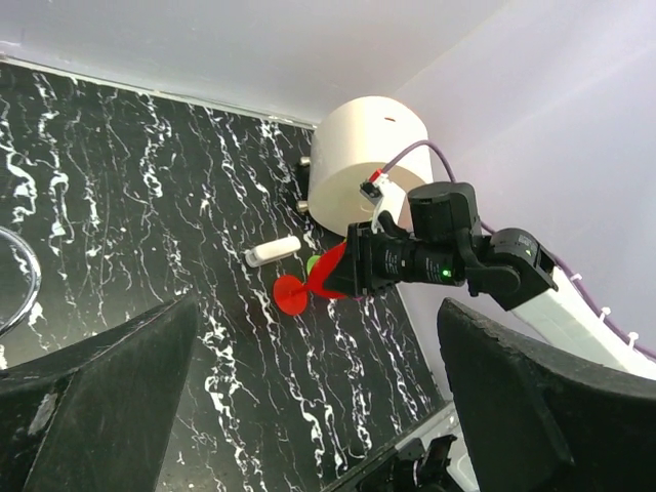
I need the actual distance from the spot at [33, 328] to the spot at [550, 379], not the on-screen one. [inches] 20.5 in
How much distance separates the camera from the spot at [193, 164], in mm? 690 mm
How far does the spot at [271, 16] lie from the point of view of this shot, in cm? 67.2 cm
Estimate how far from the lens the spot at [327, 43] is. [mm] 775 mm
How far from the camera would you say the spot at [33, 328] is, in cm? 44.3 cm
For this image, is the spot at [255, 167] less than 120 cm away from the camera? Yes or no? yes
